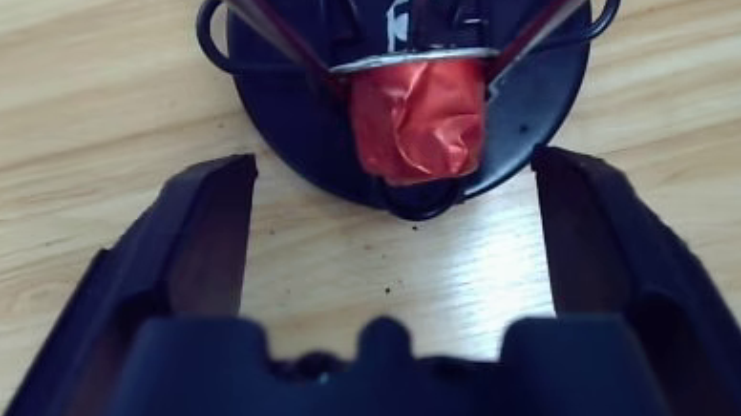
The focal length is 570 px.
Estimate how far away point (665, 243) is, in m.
0.084
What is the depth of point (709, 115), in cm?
17.9
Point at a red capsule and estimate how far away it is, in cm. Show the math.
Position in the image: (417, 121)
Edge pixels: (414, 55), (426, 183)
Size in the image = sqrt((426 - 414)**2 + (183 - 55)**2) = 129 px
True size ~ 2.8 cm
Depth = focal length * true size / size in the image = 570 * 2.8 / 129 = 12.4 cm
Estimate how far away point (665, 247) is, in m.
0.082
